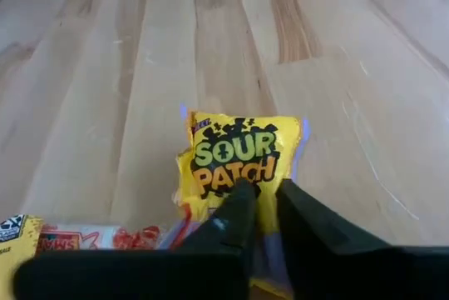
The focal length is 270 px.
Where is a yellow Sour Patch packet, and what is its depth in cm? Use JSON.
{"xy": [243, 147], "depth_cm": 10.0}
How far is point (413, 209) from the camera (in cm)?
10.2
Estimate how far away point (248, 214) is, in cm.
7.5
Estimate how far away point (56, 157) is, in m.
0.134
